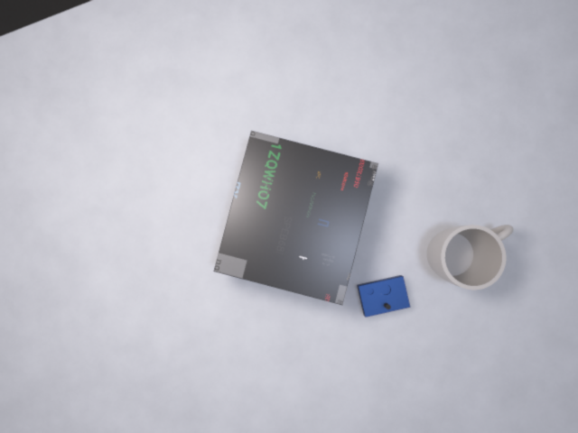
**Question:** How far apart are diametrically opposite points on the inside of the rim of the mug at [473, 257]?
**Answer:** 73 millimetres

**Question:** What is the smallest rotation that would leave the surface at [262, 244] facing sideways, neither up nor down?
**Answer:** 90°

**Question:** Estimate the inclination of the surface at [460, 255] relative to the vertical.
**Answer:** 90°

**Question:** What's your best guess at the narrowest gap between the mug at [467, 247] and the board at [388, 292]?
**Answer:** 41 millimetres

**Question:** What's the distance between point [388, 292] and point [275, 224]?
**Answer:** 200 millimetres

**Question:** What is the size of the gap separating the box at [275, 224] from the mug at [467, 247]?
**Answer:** 107 millimetres

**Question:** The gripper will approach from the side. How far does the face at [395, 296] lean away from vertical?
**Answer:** 89°

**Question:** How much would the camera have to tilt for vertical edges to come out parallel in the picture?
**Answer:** 88°

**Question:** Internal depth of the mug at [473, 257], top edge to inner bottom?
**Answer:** 71 millimetres

